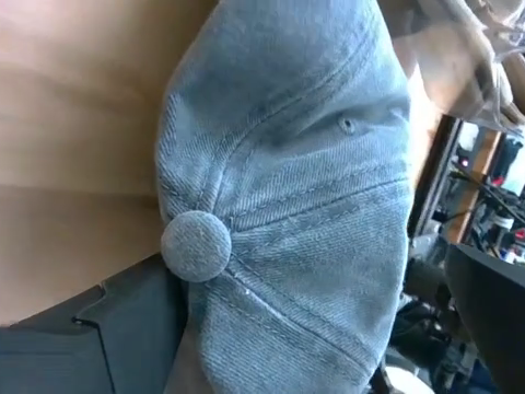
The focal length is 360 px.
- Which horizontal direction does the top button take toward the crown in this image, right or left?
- right
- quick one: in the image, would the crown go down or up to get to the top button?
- down
